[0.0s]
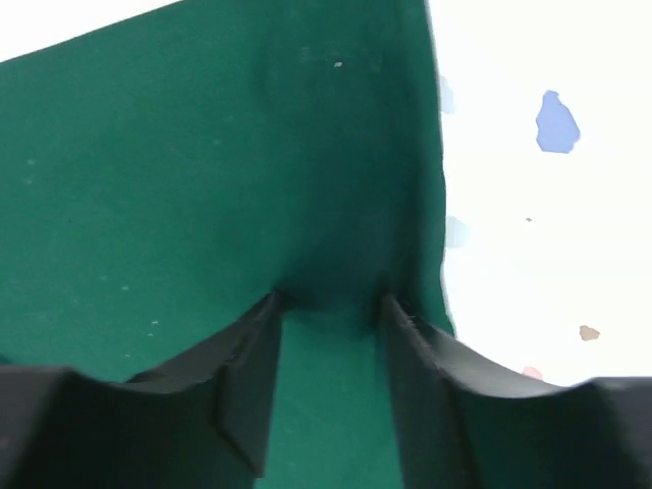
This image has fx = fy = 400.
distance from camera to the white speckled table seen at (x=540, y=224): 13.5 cm
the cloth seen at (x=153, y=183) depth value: 12.1 cm
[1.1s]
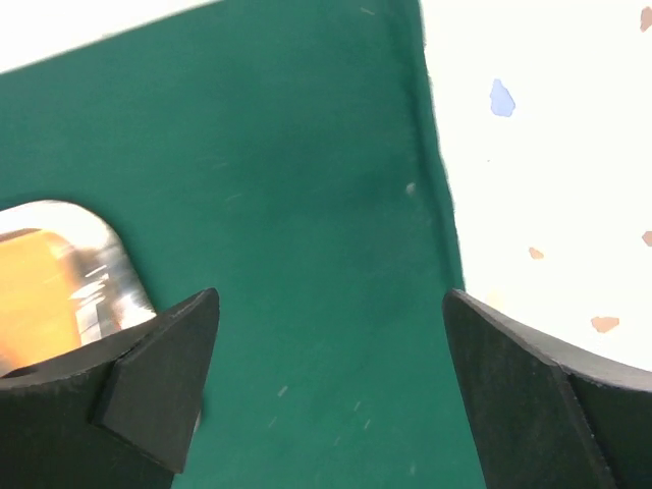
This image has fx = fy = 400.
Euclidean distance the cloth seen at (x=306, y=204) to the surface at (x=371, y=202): 3.6 cm
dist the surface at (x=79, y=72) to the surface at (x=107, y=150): 3.9 cm
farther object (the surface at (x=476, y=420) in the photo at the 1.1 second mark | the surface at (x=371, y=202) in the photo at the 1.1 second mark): The surface at (x=371, y=202) in the photo at the 1.1 second mark
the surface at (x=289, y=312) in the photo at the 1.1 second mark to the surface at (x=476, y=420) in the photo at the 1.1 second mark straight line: 14.9 cm
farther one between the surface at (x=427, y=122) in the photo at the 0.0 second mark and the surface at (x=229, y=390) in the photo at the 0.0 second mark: The surface at (x=427, y=122) in the photo at the 0.0 second mark
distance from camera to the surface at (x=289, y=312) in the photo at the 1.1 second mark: 24.7 cm
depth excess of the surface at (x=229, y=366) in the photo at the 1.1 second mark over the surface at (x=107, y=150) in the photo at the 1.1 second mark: 4.9 cm
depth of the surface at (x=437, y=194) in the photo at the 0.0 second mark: 12.6 cm
